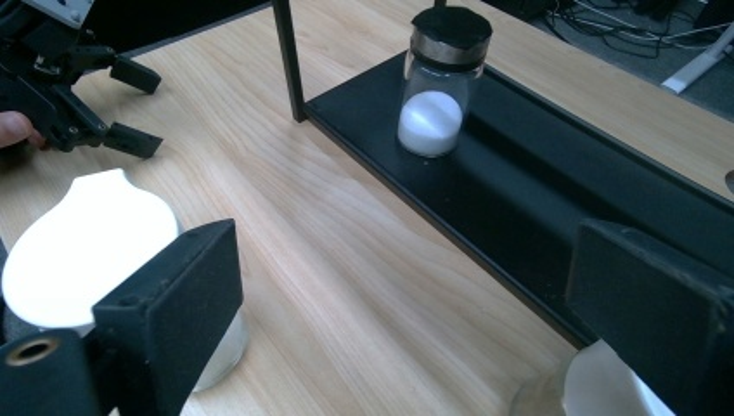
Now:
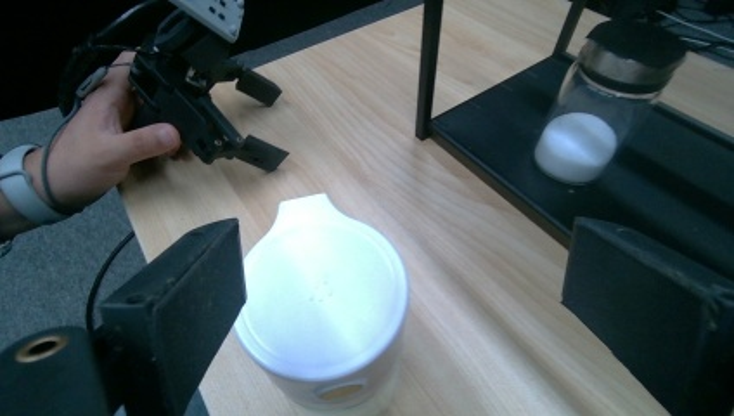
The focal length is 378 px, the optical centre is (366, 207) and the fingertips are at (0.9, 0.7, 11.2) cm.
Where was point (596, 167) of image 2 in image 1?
[444, 139]
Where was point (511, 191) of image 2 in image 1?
[371, 166]
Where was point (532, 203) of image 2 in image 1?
[388, 175]
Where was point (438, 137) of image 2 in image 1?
[312, 119]
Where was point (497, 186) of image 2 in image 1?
[361, 161]
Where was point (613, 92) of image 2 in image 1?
[442, 72]
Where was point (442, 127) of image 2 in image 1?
[314, 109]
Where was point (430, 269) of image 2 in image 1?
[293, 241]
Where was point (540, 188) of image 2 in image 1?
[398, 161]
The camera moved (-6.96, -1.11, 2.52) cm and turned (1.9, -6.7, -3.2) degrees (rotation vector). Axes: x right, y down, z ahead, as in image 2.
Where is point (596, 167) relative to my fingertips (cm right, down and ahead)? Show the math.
Match in image 1: (444, 139)
Lens distortion: small
Corrected for the turn = (444, 139) rotated by (-1.9, 6.7, 3.2) degrees = (494, 156)
Parallax in x = 494 - 596 = -102 px
Pixels from centre = 494 - 366 = 128 px
Depth = (focal length * move right - pixels from centre * move ahead) / parallax = (378 * (-6.96) - 128 * 2.52) / (-102) = (-2630.88 - 322.56) / (-102) = -2953.44 / (-102) = 29.0 cm
Right of the camera: about 17.9 cm
Down from the camera: about -3.1 cm
From the fingertips = (right, down, depth) - fingertips = (17.9, -3.1, 29.0) - (0.9, 0.7, 11.2) = (17.0, -3.8, 17.8) cm
Between the fingers? no
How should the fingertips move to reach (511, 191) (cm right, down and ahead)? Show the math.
Match in image 1: (371, 166)
Lens distortion: small
Corrected for the turn = (371, 166) rotated by (-1.9, 6.7, 3.2) degrees = (417, 180)
Parallax in x = 417 - 511 = -94 px
Pixels from centre = 417 - 366 = 51 px
Depth = (focal length * move right - pixels from centre * move ahead) / parallax = (378 * (-6.96) - 51 * 2.52) / (-94) = (-2630.88 - 128.52) / (-94) = -2759.4 / (-94) = 29.4 cm
Right of the camera = (x - centre x) * depth / focal length = (511 - 366) * 29.4 / 378 = 11.3 cm
Down from the camera = (y - centre y) * depth / focal length = (191 - 207) * 29.4 / 378 = -1.2 cm
From the fingertips = (right, down, depth) - fingertips = (11.3, -1.2, 29.4) - (0.9, 0.7, 11.2) = (10.4, -1.9, 18.2) cm
Between the fingers? no
